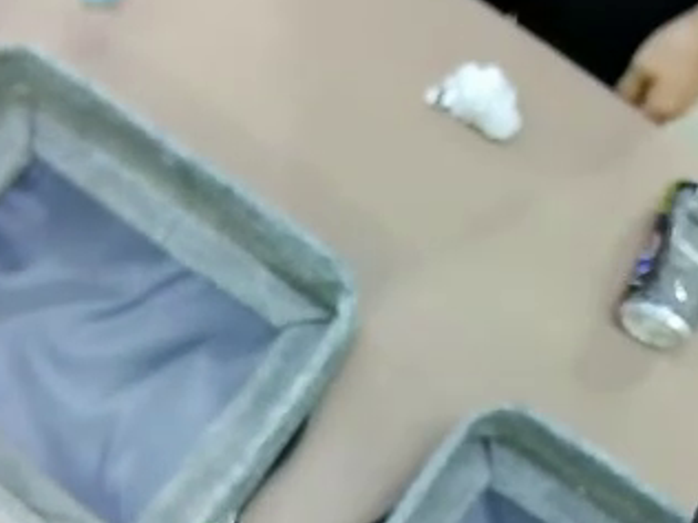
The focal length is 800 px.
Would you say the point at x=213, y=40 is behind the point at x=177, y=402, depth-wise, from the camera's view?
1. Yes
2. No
1. Yes
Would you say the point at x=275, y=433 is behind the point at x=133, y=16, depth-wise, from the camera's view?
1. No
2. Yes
1. No
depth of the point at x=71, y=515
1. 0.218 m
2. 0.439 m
2. 0.439 m
